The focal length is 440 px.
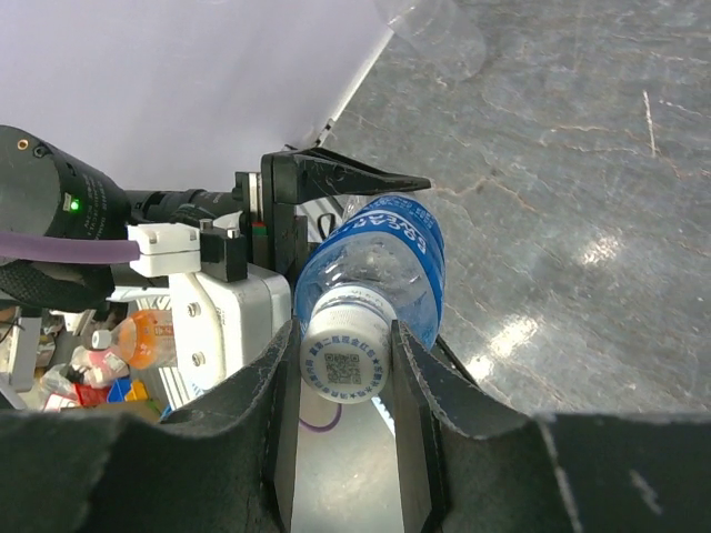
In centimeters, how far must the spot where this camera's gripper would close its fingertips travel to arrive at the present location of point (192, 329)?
5.9

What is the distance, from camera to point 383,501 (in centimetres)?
56.1

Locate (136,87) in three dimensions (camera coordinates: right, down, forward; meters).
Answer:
(-0.294, -0.244, 0.583)

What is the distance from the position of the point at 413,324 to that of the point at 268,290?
57 millimetres

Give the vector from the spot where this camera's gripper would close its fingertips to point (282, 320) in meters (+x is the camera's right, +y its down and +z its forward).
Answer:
(-0.025, -0.001, 0.017)

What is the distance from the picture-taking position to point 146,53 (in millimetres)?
562

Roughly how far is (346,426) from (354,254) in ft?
1.67

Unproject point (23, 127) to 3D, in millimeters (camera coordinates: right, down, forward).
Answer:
(-422, -180, 550)

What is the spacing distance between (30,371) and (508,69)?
2.567 feet

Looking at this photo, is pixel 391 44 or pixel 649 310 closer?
pixel 649 310

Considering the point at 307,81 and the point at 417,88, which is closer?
the point at 417,88

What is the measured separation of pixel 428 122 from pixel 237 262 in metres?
0.49

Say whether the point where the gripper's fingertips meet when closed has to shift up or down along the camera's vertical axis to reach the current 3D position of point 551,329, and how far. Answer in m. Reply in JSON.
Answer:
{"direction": "down", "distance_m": 0.044}

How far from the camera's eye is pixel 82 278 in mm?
185

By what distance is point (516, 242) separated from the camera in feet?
1.60

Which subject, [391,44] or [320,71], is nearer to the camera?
[391,44]

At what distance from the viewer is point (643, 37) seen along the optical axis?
426mm

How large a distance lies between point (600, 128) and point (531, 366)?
258mm

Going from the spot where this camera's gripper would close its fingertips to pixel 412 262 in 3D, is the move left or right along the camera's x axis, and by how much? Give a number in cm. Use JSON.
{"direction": "right", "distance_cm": 2.5}

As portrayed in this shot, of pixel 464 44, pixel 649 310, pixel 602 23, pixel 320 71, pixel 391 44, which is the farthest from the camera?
pixel 320 71

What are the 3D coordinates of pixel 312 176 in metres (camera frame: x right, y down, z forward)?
(-0.020, -0.044, 0.210)

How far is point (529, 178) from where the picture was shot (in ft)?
1.59

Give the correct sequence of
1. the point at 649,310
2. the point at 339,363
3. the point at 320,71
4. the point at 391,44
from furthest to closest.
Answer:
1. the point at 320,71
2. the point at 391,44
3. the point at 649,310
4. the point at 339,363

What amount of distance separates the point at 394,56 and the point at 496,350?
0.44 meters

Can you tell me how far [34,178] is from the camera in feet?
0.65

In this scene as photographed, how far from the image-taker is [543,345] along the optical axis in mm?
456

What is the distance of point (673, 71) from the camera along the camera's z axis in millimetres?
407
